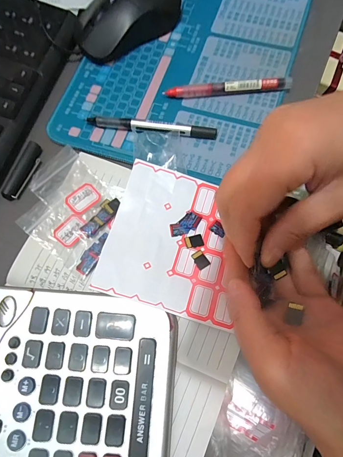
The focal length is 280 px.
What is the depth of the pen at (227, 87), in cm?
27.1
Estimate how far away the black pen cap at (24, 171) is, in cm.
26.6
